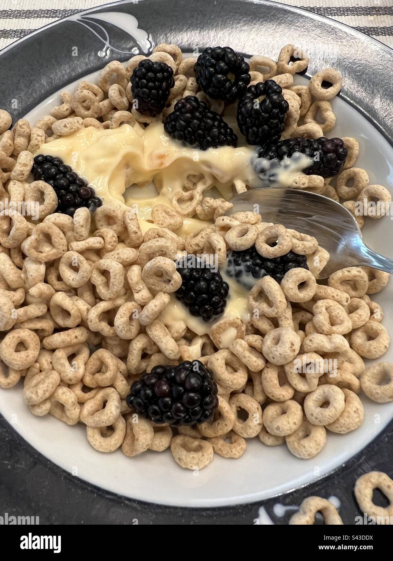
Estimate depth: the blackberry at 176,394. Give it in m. 0.19m.
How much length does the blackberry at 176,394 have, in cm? 3cm.
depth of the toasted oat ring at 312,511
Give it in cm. 18cm.
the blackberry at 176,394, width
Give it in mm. 17mm.
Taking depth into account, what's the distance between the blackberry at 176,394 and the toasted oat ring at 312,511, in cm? 5cm.
